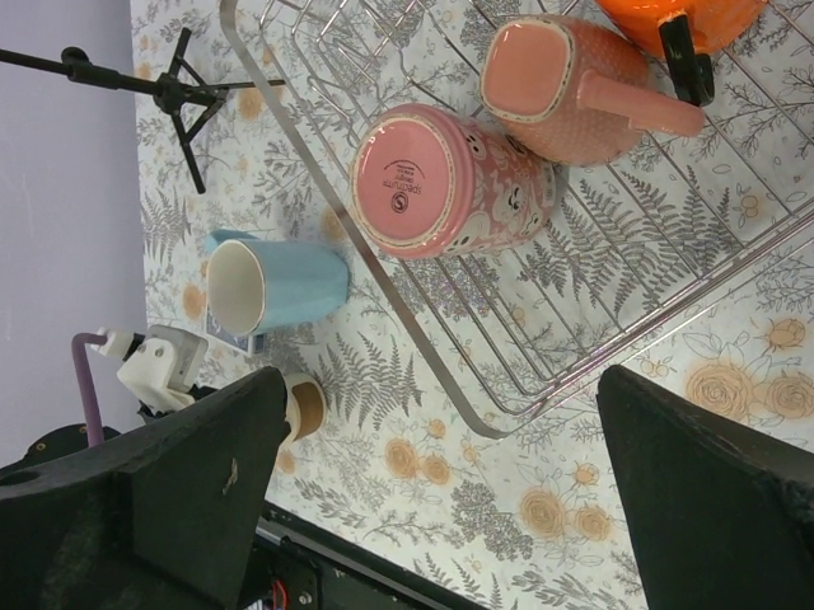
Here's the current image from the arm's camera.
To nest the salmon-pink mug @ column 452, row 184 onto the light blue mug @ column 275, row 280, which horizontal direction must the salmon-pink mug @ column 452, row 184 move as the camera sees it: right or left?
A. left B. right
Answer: A
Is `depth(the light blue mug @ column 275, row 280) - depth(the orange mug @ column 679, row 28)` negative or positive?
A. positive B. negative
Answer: A
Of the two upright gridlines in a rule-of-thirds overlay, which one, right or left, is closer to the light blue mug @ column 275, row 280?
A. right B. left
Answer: B
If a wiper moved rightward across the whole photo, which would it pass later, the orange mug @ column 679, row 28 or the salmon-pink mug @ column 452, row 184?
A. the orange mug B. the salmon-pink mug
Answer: A
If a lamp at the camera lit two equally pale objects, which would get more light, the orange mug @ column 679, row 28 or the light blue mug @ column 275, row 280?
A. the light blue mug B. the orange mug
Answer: B
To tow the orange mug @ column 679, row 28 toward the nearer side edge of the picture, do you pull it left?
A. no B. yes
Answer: A
